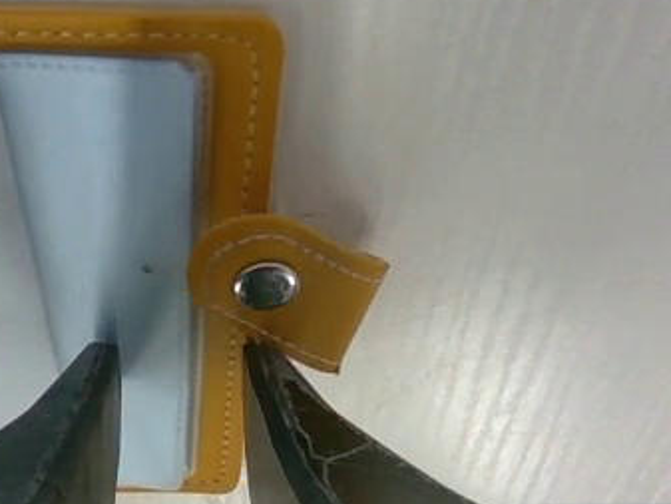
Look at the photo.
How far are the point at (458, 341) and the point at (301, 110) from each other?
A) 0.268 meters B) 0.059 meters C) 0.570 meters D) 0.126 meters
B
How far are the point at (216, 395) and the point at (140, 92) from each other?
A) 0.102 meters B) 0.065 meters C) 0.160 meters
B
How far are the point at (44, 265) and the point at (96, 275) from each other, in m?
0.009 meters.
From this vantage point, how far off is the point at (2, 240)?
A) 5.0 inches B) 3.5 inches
A
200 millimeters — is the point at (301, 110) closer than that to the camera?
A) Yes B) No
A
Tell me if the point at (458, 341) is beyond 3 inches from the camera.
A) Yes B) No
A
